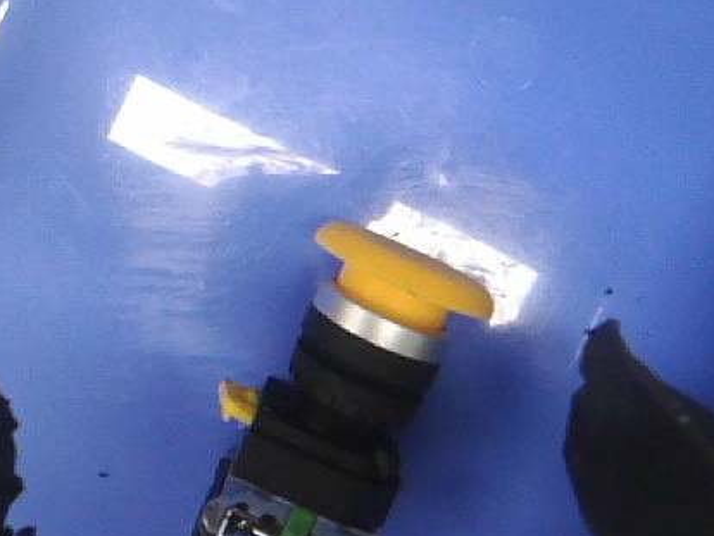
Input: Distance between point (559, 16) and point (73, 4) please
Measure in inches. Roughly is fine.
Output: 4
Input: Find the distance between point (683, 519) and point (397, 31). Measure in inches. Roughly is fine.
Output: 5
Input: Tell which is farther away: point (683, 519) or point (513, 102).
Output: point (513, 102)
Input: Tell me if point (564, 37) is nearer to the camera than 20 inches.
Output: yes
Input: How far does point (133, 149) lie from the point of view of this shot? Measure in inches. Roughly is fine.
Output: 8
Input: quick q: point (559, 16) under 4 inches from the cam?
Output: no
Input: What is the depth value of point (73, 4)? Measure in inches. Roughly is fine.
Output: 7
